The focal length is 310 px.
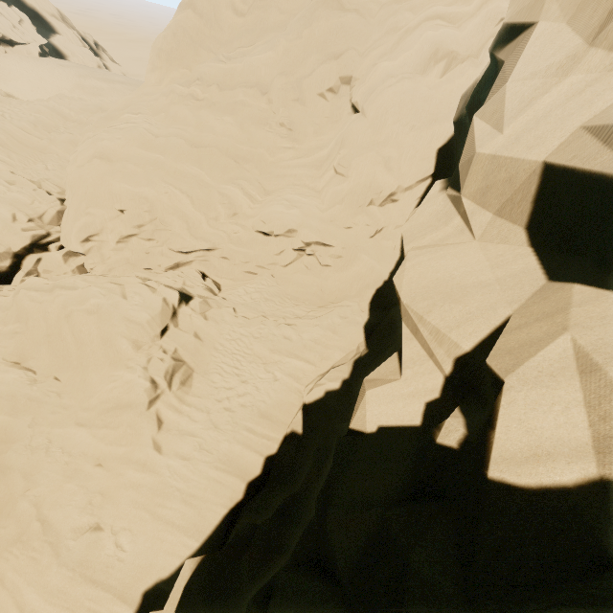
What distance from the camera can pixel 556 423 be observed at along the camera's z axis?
1.84 metres

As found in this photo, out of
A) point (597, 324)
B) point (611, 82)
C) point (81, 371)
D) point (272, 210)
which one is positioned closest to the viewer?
point (597, 324)

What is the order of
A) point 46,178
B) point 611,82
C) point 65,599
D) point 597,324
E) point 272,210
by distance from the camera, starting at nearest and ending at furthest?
1. point 597,324
2. point 611,82
3. point 65,599
4. point 272,210
5. point 46,178

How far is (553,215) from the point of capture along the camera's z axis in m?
3.26

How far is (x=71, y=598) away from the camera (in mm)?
7875

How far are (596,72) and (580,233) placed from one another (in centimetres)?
192

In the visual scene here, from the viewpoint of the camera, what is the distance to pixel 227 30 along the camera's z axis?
18.6m

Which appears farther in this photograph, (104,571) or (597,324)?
(104,571)

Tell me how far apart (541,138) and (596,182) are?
4.06ft

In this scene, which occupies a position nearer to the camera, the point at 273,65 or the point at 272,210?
the point at 272,210

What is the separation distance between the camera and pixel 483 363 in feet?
9.59

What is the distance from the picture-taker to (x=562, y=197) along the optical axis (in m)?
3.12

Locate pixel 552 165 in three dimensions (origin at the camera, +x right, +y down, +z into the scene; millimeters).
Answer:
(2593, -1491, 3234)

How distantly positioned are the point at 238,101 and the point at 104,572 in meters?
20.7

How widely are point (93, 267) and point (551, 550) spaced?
897 inches

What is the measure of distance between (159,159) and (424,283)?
1686 cm

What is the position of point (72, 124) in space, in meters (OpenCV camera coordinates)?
(-18.85, -14.61, 24.67)

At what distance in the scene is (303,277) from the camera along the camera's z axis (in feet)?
55.0

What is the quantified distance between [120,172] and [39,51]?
73.3m

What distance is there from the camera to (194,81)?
700 inches

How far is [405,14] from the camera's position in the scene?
1411cm

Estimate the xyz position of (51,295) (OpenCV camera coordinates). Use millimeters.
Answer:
(-9961, -430, 11961)

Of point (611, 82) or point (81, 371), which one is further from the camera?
point (81, 371)
